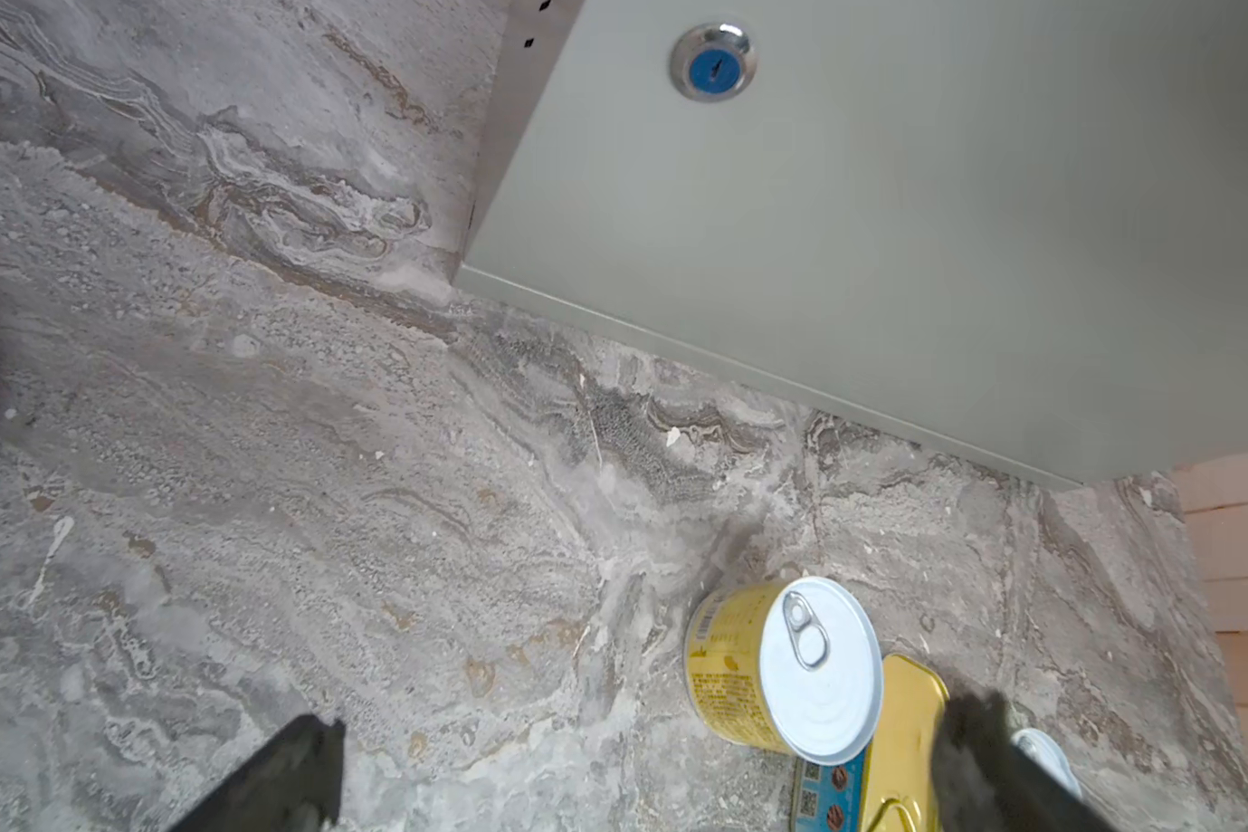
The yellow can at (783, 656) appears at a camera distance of 27.4 cm.
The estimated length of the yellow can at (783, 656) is 9.4 cm.
